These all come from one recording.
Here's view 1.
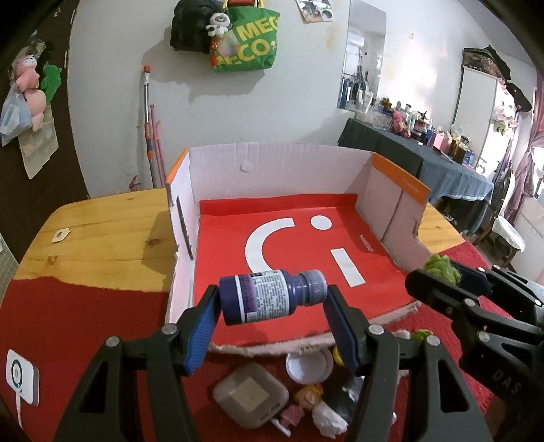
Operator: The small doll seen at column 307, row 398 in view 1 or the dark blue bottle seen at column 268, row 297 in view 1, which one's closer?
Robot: The dark blue bottle.
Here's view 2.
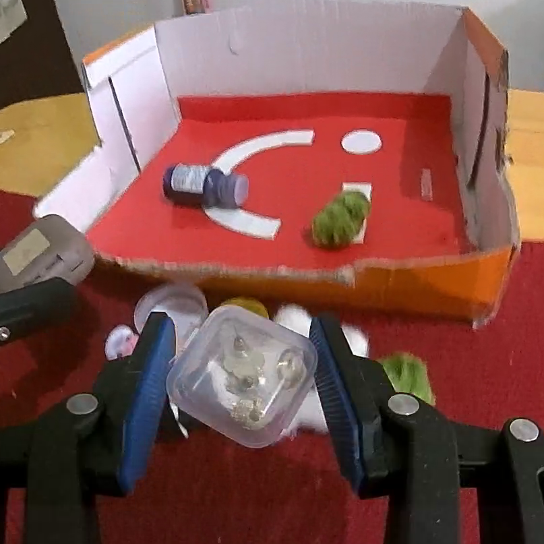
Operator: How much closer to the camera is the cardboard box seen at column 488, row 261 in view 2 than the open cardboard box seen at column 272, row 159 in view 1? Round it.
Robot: 5 in.
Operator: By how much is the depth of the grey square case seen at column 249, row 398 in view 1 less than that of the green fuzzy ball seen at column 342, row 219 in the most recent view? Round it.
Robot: 4 in.
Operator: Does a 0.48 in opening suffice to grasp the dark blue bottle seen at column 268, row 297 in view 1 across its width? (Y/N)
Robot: N.
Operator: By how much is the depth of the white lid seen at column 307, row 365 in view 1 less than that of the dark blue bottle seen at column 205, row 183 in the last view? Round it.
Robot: 5 in.
